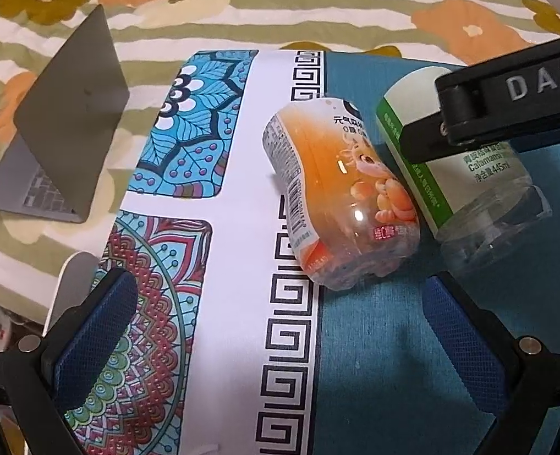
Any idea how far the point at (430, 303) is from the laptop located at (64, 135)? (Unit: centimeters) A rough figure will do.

45 centimeters or so.

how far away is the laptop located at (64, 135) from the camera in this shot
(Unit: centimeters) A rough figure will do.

It's 37 centimeters away.

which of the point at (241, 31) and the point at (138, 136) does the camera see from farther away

The point at (241, 31), by depth.

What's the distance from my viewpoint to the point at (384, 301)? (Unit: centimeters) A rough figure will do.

Looks like 17 centimeters.

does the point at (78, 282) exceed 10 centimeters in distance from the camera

yes

